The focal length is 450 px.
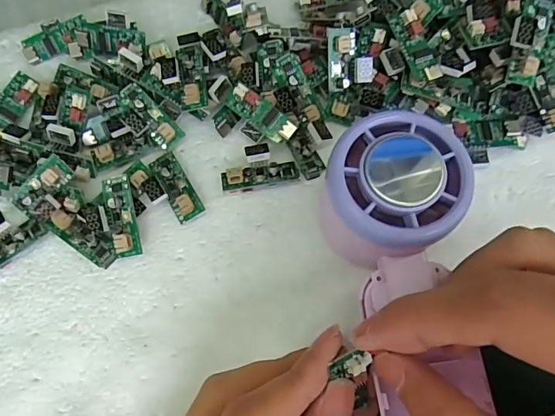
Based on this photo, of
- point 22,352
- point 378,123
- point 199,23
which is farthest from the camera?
point 199,23

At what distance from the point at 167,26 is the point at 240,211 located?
0.12 meters

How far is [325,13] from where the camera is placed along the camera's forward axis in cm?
26.0

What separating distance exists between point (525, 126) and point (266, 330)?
0.17 m

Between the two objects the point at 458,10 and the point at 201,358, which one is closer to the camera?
the point at 201,358

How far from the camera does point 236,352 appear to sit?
0.679 feet

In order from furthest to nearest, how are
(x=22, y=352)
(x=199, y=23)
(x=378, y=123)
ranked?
(x=199, y=23), (x=22, y=352), (x=378, y=123)

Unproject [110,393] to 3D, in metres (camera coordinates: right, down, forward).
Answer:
(-0.076, 0.084, 0.202)

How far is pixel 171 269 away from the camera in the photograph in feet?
0.72

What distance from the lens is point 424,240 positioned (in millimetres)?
173

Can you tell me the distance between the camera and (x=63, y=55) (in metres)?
0.26

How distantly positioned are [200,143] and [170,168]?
2.3 centimetres

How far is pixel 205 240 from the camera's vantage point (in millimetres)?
223

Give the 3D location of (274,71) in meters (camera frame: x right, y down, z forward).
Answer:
(-0.002, -0.071, 0.234)

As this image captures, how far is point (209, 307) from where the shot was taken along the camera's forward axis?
0.21 metres

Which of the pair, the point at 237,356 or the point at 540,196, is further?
the point at 540,196

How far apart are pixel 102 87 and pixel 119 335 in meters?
0.13

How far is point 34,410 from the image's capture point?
0.20 metres

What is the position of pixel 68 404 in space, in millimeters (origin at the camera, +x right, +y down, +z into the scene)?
(-94, 88, 200)

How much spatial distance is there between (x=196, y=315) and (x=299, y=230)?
65 millimetres

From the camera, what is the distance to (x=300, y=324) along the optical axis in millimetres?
214
